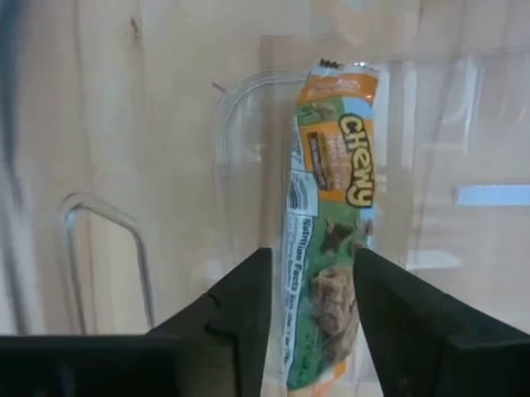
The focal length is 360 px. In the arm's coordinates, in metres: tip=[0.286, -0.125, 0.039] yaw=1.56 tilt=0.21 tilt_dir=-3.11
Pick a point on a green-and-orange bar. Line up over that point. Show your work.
Green-and-orange bar: pixel (328, 199)
Going straight down, the gripper lands at: (304, 232)
Error right in the image: about 0.009 m
Error up in the image: about 0.014 m
Image right, in the arm's axes = (cos(yaw), sin(yaw)) = (cos(1.56), sin(1.56)) = (0.011, 1.000)
Image up, in the arm's axes = (-sin(yaw), cos(yaw)) = (-1.000, 0.011)
Move = error right * image right + error up * image up = 0.009 * (0.011, 1.000) + 0.014 * (-1.000, 0.011) = (-0.014, 0.009) m
New position = tip + move = (0.286, -0.125) + (-0.014, 0.009) = (0.272, -0.116) m
Length of the move = sqrt((-0.014)^2 + 0.009^2) = 0.017 m
Lined up to begin with (within 0.02 m)? 0.017 < 0.02, so yes
